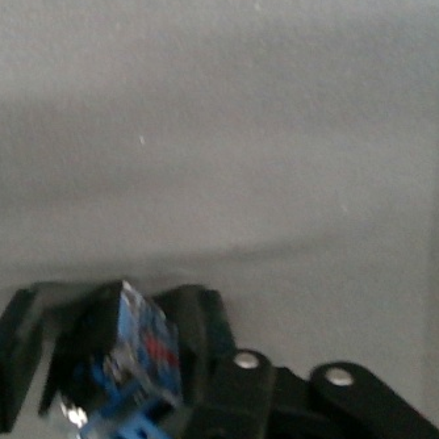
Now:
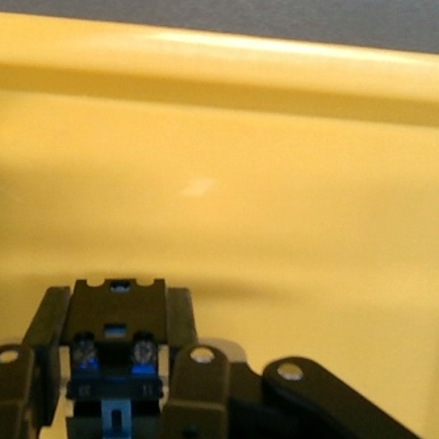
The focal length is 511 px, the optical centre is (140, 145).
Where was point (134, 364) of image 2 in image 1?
moved
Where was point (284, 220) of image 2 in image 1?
out of view
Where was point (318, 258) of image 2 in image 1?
out of view
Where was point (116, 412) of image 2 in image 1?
moved
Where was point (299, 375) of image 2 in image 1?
on the gripper
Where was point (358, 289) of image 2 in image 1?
out of view
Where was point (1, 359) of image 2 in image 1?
on the gripper
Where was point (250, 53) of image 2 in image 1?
out of view
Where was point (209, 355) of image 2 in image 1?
on the gripper
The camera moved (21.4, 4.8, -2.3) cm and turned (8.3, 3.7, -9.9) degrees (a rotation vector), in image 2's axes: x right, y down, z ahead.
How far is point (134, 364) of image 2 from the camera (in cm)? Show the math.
Match in image 1: it moved, so can't triangulate
Depth ≈ 13.3 cm
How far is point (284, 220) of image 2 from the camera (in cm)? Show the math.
Match in image 1: out of view, so can't triangulate
Depth ≈ 18.8 cm
